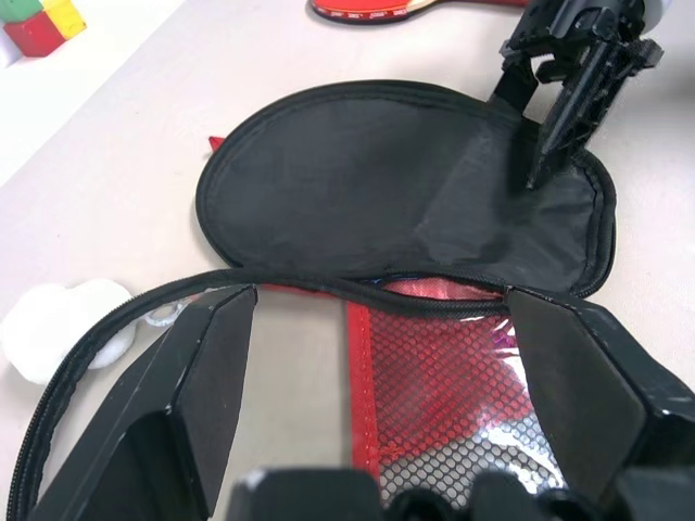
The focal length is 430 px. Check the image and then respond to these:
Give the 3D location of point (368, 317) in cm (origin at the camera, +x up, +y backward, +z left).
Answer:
(-2.7, -21.5, -1.1)

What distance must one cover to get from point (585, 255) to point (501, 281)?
1.97 inches

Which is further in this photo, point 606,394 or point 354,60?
point 354,60

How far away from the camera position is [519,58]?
25.7 centimetres

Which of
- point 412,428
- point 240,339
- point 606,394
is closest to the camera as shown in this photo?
point 606,394

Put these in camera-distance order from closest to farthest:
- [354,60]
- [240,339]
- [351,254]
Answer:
[240,339] < [351,254] < [354,60]

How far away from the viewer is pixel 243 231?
10.04 inches

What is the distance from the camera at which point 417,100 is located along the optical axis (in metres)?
0.300

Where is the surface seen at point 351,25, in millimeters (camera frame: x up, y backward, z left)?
(237, -421, -4)

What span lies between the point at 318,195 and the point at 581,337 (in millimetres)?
208

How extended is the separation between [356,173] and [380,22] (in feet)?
0.750

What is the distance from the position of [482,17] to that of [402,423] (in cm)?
37.2

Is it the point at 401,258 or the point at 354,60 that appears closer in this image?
the point at 401,258

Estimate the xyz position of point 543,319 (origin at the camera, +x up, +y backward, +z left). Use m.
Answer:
(-0.012, -0.088, -0.040)

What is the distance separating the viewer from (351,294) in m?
0.218

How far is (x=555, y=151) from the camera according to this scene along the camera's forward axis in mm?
222

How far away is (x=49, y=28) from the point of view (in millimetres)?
519

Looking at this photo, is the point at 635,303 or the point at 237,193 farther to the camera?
the point at 237,193

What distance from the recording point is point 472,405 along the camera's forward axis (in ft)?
0.596

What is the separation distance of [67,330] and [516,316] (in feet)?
0.669

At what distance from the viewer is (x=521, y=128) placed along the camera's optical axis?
0.270 meters

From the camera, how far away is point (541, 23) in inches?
9.02

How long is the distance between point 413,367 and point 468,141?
15.1 centimetres
